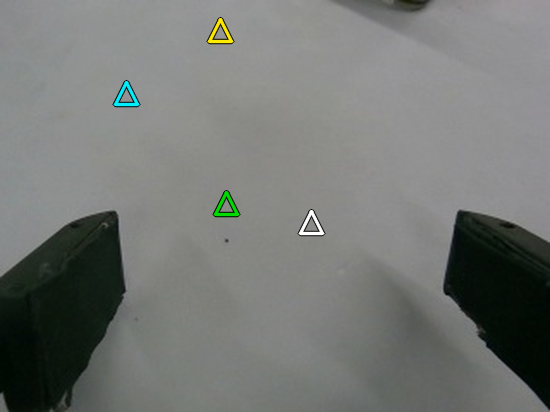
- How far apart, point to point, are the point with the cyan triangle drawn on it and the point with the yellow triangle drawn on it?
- 5.4 cm
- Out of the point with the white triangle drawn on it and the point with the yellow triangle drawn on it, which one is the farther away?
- The point with the yellow triangle drawn on it
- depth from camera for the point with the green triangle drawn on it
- 12.2 cm
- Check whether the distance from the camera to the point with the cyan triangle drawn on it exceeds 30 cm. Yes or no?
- No
